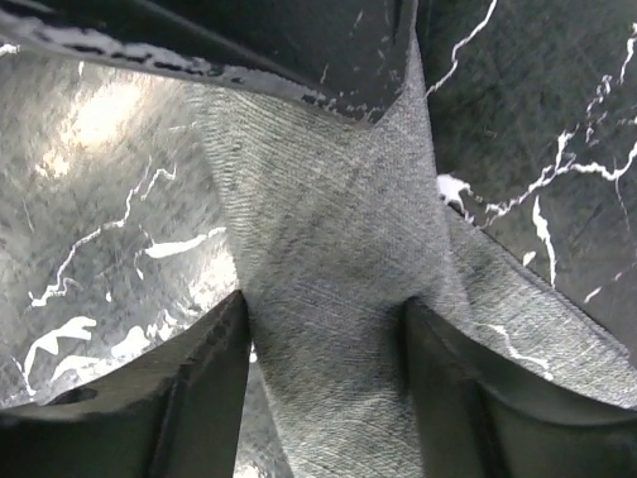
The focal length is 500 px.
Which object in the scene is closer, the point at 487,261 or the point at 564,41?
the point at 564,41

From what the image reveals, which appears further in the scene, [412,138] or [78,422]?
[412,138]

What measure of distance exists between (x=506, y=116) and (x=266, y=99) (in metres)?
0.067

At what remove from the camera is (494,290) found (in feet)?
0.504

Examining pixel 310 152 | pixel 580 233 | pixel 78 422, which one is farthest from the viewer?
pixel 580 233

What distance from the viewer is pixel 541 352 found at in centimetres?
15.9

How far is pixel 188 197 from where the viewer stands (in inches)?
5.87

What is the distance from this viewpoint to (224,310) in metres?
0.128

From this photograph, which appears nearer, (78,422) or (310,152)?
(78,422)

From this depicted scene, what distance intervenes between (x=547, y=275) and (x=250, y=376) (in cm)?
10.2

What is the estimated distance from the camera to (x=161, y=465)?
6.8 centimetres

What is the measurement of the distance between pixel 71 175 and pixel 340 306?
0.293 feet

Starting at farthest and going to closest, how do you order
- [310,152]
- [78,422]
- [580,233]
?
[580,233]
[310,152]
[78,422]

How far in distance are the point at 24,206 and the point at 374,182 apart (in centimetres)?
10.8

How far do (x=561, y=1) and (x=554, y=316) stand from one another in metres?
0.092

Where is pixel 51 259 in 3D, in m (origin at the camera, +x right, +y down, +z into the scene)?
(-0.085, 0.007, 0.158)

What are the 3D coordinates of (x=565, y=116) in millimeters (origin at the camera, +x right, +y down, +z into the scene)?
(69, -34, 137)

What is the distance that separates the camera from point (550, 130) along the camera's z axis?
0.453 feet

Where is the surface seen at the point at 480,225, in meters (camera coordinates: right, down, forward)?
(0.049, -0.004, 0.148)

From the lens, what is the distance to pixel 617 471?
4.1 cm

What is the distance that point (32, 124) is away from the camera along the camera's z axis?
145 mm

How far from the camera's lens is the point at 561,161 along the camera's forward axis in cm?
14.1

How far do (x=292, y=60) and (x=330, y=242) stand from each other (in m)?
0.061
